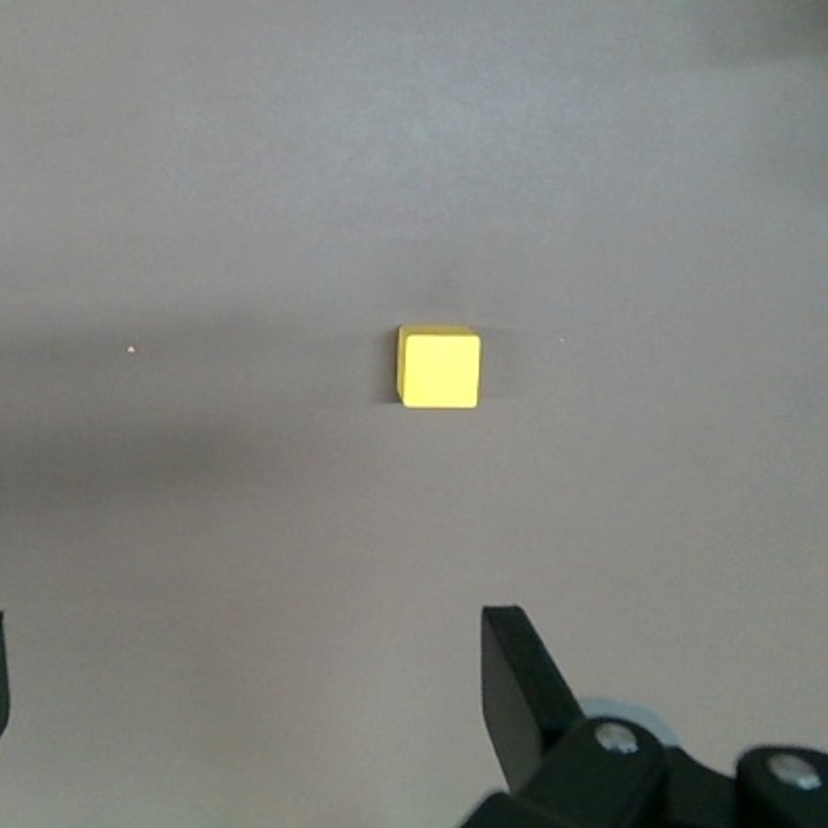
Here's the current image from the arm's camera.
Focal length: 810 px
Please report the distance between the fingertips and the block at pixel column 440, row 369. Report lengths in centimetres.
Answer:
40.1
